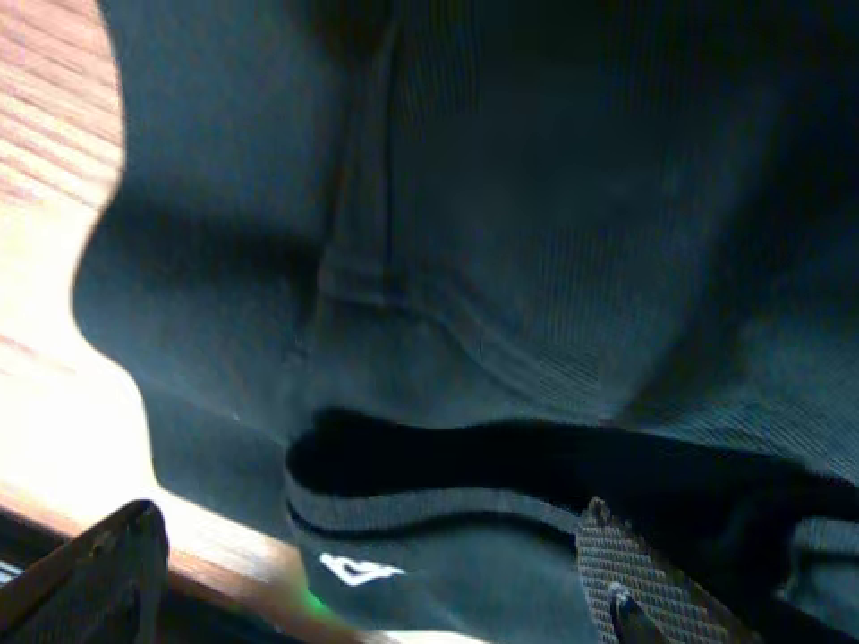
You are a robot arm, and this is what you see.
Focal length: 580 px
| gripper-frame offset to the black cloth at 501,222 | Right 1.0 inches / up 1.6 inches / forward 1.6 inches |
